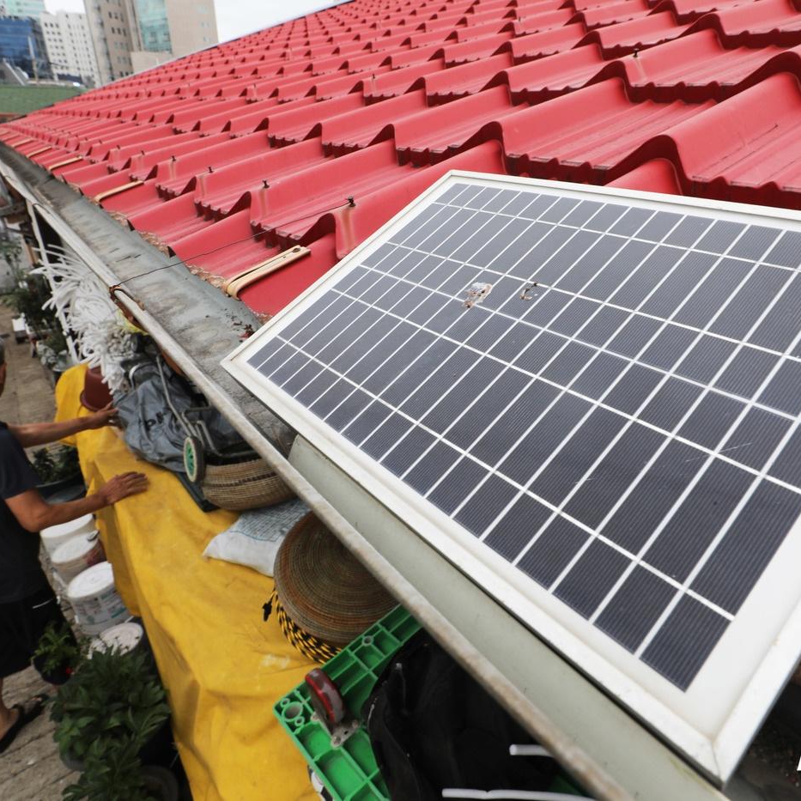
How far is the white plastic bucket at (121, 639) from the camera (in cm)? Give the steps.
Edge pixels: (96, 647), (144, 631)
True size ≈ 36.3 cm
Size in pixels = √((144 − 96)² + (647 − 631)²) = 51 px
Focal length ≈ 570 px
Depth = focal length × true size / size in pixels = 570 × 36.3 / 51 = 405.7 cm
